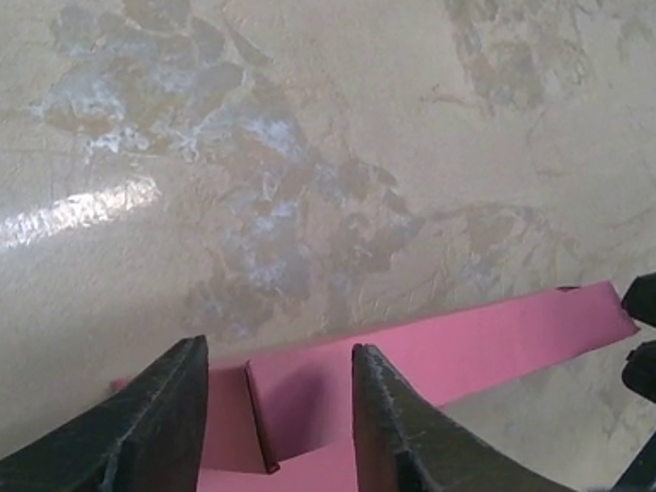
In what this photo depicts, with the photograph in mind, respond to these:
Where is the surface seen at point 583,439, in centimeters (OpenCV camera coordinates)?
(13.8, 10.5, 36.1)

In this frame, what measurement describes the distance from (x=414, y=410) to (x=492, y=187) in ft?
0.878

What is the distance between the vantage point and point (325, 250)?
27.3 cm

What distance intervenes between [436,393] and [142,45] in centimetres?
15.8

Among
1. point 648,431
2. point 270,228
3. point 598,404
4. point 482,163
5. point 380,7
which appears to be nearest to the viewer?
point 270,228

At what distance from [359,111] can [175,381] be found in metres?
0.209

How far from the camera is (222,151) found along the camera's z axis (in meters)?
0.250

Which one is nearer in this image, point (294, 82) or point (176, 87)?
point (176, 87)

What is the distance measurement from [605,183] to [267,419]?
350 millimetres

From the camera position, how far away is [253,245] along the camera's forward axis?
251 mm

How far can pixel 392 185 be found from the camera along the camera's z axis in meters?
0.304

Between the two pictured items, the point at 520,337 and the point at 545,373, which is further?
the point at 545,373

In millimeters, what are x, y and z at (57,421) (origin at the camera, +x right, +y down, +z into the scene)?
(-80, 52, 195)

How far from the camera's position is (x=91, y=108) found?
22.0cm

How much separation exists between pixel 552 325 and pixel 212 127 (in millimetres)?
139

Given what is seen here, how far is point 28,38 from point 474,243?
21.9 cm

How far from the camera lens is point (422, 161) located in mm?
321

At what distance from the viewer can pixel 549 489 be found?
0.072 meters

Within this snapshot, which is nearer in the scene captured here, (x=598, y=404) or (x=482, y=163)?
(x=482, y=163)

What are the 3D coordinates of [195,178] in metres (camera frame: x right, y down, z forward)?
(-0.048, -0.024, 0.240)

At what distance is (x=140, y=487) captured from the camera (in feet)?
0.282

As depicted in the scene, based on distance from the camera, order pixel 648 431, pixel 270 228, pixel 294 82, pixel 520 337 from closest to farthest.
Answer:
pixel 520 337 → pixel 270 228 → pixel 294 82 → pixel 648 431

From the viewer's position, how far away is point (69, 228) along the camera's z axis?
20.8 cm
